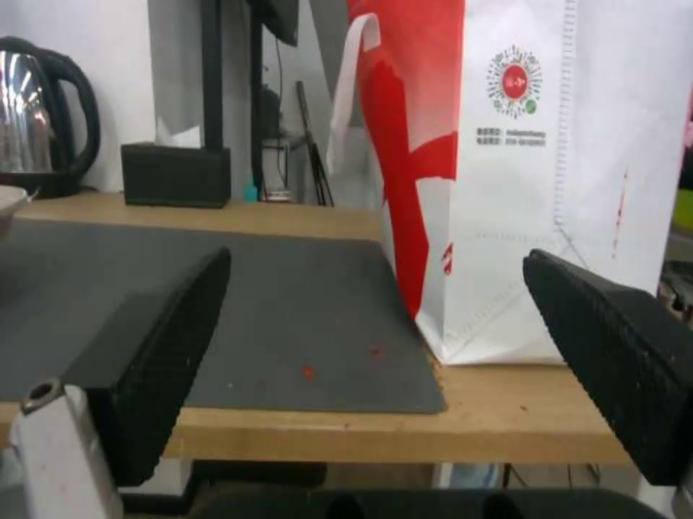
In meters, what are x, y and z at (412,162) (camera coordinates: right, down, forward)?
(0.060, -0.066, 0.318)

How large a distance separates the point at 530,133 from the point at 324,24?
1.645m

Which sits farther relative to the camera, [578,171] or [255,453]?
[578,171]

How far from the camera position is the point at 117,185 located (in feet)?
2.762

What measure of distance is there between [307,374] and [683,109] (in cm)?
34.3

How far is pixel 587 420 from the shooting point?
0.260m

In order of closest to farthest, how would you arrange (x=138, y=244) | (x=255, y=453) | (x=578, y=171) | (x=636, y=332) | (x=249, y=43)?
(x=636, y=332)
(x=255, y=453)
(x=578, y=171)
(x=138, y=244)
(x=249, y=43)

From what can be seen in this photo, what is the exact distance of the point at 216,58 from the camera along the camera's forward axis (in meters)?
0.907

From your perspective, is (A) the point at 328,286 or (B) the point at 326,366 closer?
(B) the point at 326,366

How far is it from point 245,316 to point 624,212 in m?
0.357

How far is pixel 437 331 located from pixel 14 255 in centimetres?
53.8

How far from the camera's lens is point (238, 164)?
4.279 feet

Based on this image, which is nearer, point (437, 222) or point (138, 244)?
point (437, 222)

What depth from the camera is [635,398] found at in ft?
0.247

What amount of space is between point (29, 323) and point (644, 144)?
22.07 inches

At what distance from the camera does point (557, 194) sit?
0.288 meters

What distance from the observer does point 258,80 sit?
1358 mm

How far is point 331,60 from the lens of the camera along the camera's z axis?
1.784m

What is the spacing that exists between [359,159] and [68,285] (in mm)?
2720

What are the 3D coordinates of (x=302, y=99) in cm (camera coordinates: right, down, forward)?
(-33.5, -87.3, 254.6)

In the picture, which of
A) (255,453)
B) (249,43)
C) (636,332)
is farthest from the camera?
(249,43)

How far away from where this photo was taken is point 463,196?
294mm

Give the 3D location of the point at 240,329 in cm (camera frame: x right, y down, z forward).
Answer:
(-10.5, 5.3, 33.8)
